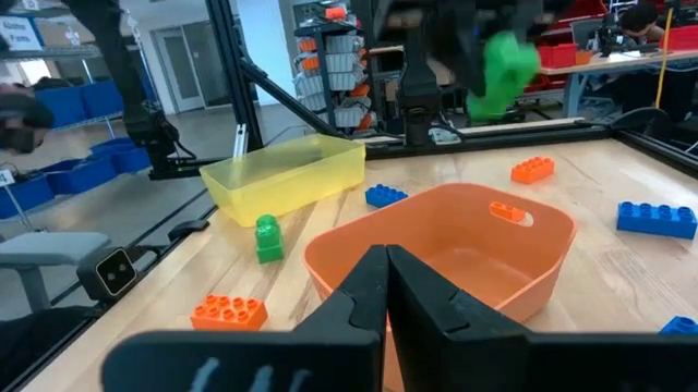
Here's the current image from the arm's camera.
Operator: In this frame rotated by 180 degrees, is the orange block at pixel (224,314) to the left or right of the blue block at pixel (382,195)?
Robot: Right.
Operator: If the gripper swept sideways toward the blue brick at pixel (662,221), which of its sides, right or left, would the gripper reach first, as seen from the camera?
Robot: Left.
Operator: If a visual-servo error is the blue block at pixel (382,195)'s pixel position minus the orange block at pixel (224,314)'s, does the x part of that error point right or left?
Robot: Right.
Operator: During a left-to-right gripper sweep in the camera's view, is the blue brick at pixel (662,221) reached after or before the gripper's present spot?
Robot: After.
